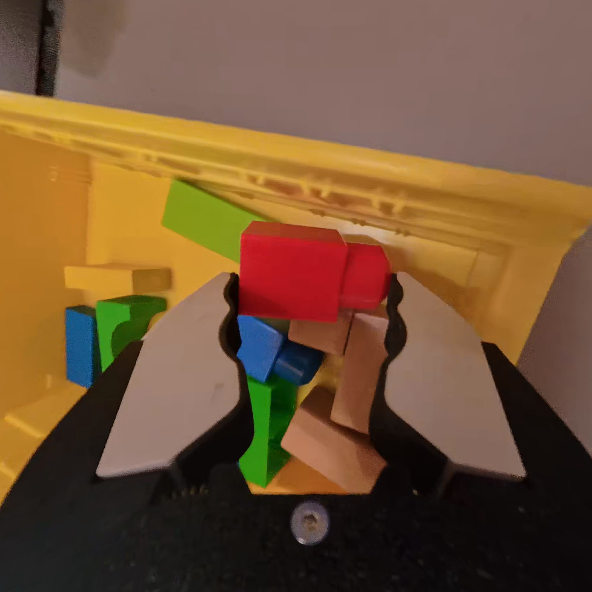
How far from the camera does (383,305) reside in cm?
16.1

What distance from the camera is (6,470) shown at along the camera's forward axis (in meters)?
0.202

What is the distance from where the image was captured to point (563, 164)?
13.6cm

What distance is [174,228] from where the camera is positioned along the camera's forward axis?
201 mm

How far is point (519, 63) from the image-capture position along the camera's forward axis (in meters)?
0.137

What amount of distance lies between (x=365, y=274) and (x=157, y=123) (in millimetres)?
83

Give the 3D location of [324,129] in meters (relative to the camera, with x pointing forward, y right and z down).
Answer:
(0.174, 0.016, -0.090)

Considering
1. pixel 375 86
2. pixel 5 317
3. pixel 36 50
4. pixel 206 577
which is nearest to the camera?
pixel 206 577

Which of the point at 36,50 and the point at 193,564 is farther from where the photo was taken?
the point at 36,50

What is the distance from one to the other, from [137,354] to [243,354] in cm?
9.2

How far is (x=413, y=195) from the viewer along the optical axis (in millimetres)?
82

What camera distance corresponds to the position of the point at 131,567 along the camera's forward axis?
4.5cm

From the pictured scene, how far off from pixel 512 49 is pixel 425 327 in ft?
0.450

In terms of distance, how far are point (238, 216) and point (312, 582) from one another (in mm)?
168

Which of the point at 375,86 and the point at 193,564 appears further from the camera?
the point at 375,86

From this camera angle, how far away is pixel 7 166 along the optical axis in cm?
20.0

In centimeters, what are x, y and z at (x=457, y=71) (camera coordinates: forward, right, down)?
(14.6, 7.5, -10.3)

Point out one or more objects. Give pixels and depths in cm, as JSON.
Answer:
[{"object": "blue block", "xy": [261, 345], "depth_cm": 17.1}, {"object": "yellow box", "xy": [427, 175], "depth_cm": 6.8}, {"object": "red block", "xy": [294, 271], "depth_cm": 12.1}]
